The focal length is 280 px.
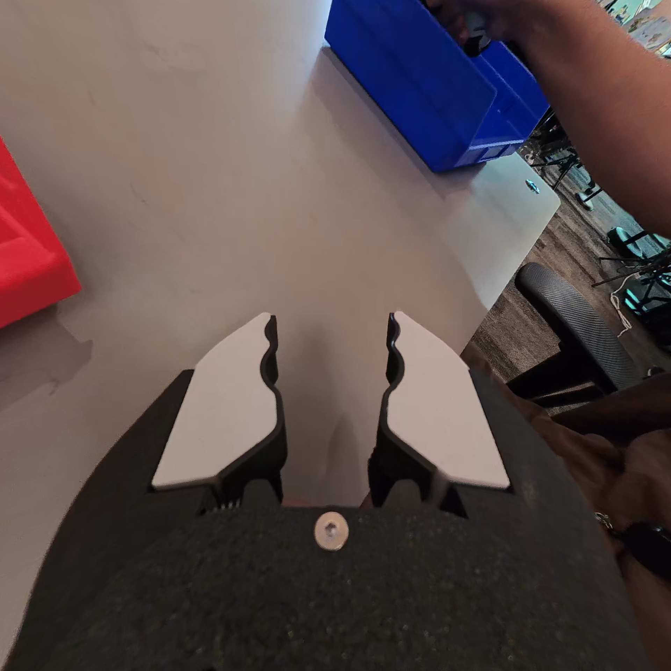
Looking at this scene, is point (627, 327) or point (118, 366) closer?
point (118, 366)

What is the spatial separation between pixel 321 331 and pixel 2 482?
0.167 meters

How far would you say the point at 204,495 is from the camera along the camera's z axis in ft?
0.191

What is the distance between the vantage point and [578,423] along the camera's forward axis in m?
0.335

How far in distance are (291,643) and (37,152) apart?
0.274m

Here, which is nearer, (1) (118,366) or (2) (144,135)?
(1) (118,366)

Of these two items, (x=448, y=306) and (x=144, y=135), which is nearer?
(x=144, y=135)

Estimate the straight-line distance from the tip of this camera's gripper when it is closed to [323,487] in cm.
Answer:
10.0

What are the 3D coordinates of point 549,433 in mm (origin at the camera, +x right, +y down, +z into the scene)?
(226, 104, 298)

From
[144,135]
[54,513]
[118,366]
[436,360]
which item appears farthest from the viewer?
[144,135]

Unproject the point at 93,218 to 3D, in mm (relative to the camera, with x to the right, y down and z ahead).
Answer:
(-148, -72, 173)

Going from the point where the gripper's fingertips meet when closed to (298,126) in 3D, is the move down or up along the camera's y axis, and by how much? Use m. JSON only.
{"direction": "up", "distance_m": 0.213}

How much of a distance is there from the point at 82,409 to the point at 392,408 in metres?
0.148

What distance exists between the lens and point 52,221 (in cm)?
16.2

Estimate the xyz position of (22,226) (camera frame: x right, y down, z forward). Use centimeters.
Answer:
(-11.9, -4.1, 10.7)

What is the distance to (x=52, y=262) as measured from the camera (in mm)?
109

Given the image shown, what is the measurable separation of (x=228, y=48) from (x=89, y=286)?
1.057 ft

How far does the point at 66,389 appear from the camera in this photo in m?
0.134

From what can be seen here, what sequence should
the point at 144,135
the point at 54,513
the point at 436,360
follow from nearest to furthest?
the point at 436,360 → the point at 54,513 → the point at 144,135

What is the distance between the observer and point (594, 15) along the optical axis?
262mm

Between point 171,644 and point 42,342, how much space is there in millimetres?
162

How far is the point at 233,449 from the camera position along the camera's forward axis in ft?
0.218

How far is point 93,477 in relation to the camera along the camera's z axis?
2.40 inches

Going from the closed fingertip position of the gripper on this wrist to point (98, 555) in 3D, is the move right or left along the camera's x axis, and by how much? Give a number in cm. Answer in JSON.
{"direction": "left", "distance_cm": 4.0}

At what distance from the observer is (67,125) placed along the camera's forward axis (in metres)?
0.190

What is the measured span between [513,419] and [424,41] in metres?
0.434

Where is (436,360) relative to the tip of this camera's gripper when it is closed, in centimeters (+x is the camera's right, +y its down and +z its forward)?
(3.5, 1.8, -4.8)
